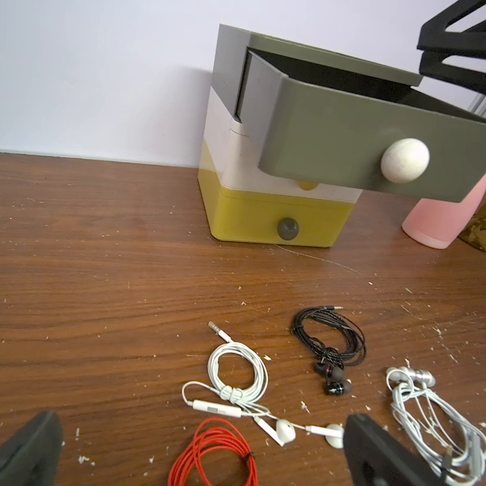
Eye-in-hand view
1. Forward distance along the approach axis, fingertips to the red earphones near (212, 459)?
5.1 centimeters
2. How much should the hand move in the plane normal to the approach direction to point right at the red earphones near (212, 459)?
right by 0.3 centimeters, then down by 11.3 centimeters
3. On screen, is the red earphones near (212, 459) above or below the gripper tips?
below
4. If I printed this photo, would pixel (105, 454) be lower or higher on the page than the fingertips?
lower
